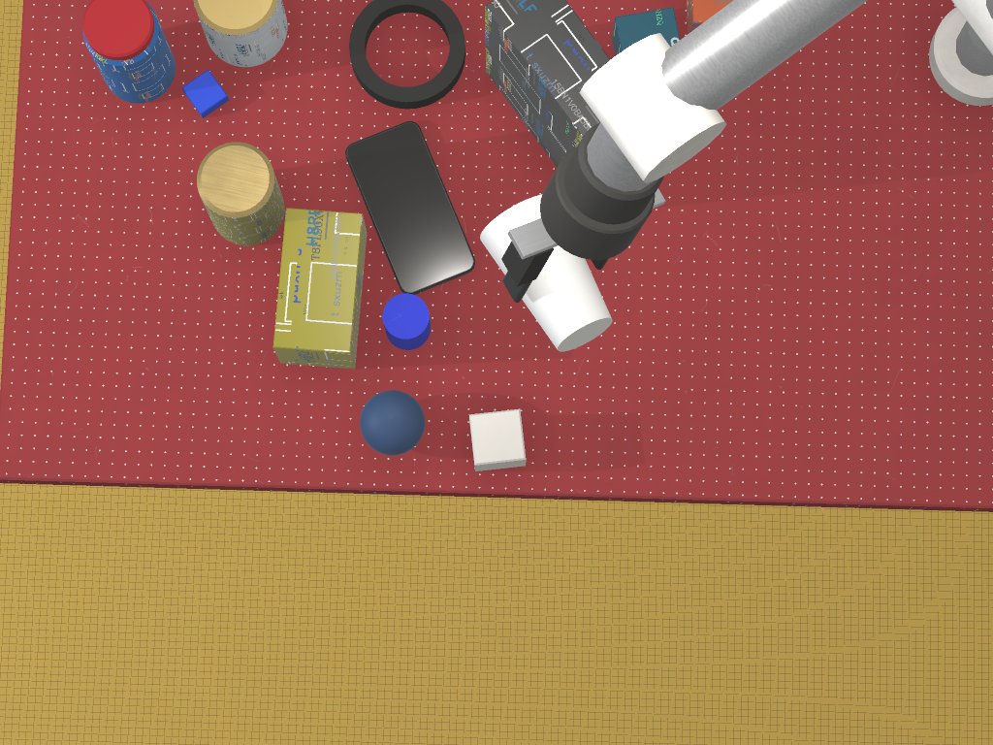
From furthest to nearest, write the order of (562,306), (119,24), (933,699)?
(933,699), (119,24), (562,306)

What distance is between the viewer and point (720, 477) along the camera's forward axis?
2434 mm

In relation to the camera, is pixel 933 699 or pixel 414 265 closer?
pixel 414 265

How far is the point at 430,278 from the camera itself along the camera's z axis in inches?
96.64

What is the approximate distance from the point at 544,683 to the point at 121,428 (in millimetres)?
836

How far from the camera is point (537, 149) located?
8.144 feet

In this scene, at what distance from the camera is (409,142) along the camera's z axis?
2.475m

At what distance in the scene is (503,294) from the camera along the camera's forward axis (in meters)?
2.461

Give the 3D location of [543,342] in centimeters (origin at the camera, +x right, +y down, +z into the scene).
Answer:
(4.2, -2.6, 245.4)

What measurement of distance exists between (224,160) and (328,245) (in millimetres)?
115

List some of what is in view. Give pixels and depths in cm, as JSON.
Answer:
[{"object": "cup", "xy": [556, 285], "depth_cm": 206.6}]

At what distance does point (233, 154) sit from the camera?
2356mm

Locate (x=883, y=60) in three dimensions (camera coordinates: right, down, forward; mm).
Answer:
(348, -280, 2495)

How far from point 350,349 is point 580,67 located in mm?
313

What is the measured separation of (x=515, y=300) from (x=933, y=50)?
592mm

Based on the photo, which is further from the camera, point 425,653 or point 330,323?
point 425,653

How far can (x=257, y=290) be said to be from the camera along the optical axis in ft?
8.076

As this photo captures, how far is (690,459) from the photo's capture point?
2436 millimetres
